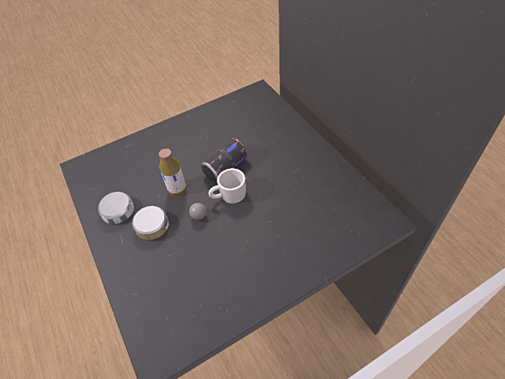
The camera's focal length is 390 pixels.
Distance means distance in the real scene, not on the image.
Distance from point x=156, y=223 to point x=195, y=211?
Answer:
9.9 centimeters.
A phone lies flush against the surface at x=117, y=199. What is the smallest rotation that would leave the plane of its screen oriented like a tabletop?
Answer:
0°.
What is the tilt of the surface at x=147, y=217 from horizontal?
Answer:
0°.
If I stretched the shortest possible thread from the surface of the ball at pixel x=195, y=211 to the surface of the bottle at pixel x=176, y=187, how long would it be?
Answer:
6.7 centimeters.
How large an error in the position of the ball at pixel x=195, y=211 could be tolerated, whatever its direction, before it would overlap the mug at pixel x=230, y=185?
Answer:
2.8 centimeters.
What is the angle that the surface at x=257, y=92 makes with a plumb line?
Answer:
90°.
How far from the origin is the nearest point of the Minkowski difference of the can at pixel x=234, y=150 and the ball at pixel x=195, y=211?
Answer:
8.5 centimeters.
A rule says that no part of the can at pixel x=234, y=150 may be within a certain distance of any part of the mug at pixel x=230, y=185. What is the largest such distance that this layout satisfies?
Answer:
1.1 centimeters.
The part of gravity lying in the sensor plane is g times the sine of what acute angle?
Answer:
38°.
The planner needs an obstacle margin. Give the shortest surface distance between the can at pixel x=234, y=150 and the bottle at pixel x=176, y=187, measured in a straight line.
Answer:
5.5 centimeters.
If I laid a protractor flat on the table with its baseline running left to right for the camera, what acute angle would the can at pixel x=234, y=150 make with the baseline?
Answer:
48°.
